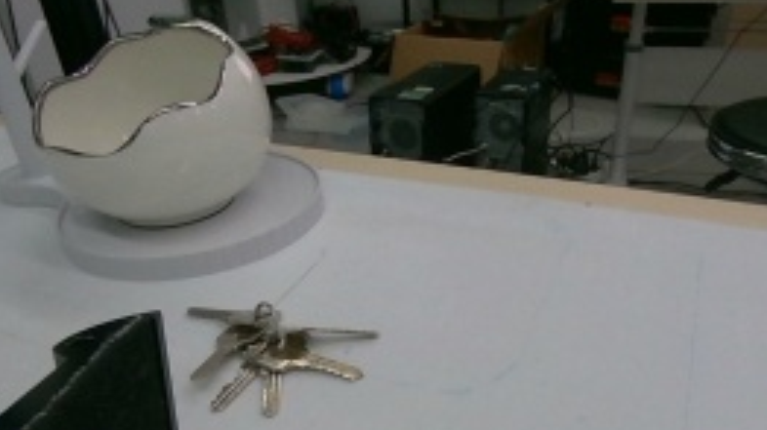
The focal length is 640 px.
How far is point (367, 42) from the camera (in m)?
3.246
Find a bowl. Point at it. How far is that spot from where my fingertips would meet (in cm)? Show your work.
Where the fingertips would meet: at (456, 346), depth: about 11.2 cm
Bowl: at (153, 124), depth: about 32.5 cm
Ahead = object depth - fingertip depth = 32.5 - 11.2 = 21.3 cm
Right of the fingertips: about -13.8 cm
Down from the fingertips: about -10.1 cm
Distance = sqrt(ahead^2 + right^2 + down^2) = sqrt(21.3^2 + (-13.8)^2 + (-10.1)^2) = 27.3 cm
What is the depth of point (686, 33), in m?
2.311
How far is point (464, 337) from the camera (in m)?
0.302
